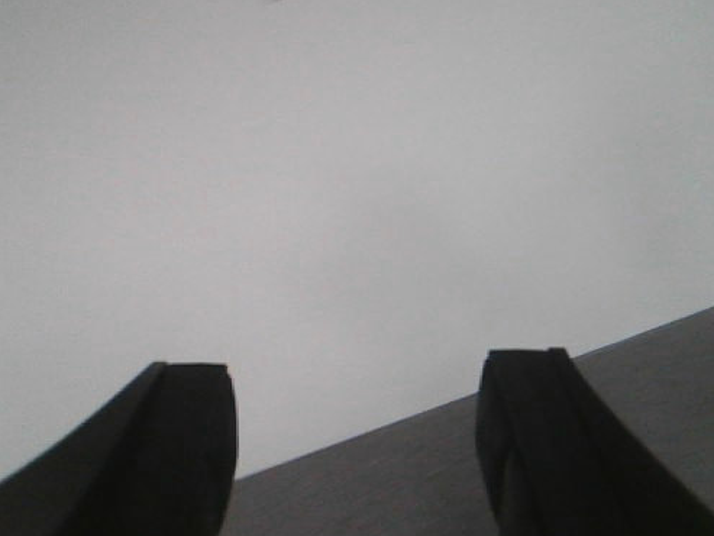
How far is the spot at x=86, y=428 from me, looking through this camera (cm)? It's about 9.2 cm away.
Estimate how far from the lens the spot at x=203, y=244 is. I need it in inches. It's about 21.4 in away.
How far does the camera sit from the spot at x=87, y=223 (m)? Close to 0.526 m.
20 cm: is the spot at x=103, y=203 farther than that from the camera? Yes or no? Yes
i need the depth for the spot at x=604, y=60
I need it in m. 0.525 m or so.
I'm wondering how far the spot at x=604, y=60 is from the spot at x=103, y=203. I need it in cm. It comes to 38.3 cm.
